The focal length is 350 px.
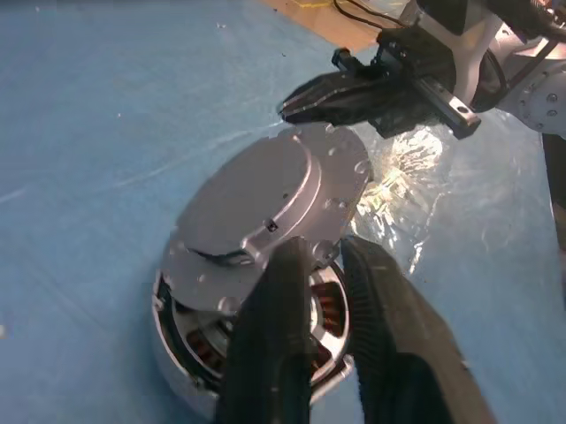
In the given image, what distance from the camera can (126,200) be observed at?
0.216 meters

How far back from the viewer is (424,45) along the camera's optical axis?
20.0cm

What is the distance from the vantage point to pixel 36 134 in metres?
0.231

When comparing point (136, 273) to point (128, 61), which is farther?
point (128, 61)

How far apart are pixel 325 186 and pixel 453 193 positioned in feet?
0.931

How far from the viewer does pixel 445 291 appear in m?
0.247

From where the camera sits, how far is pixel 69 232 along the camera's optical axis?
187mm

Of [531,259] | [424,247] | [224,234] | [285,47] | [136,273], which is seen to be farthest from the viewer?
[285,47]

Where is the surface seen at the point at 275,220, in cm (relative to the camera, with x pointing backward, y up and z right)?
(-11.1, -0.2, -0.3)

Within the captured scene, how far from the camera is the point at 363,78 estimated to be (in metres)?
0.204

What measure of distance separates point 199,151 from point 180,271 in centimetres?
16.2

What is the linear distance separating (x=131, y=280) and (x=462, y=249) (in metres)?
0.255

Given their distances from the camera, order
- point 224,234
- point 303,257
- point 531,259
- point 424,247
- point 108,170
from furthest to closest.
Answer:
point 531,259 → point 424,247 → point 108,170 → point 224,234 → point 303,257

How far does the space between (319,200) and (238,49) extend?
39.7 centimetres

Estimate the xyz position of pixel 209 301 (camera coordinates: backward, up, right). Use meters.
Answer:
(-0.115, -0.029, -0.025)

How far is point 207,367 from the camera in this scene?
0.421 feet

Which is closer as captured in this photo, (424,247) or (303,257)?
(303,257)

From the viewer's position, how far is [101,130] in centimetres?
25.5

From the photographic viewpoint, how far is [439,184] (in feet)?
1.181

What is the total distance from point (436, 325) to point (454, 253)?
243 mm

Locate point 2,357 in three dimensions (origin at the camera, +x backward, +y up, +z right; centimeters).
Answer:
(-13.8, -5.8, -11.4)

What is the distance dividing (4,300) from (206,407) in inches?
4.12

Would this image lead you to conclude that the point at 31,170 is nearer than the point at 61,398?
No
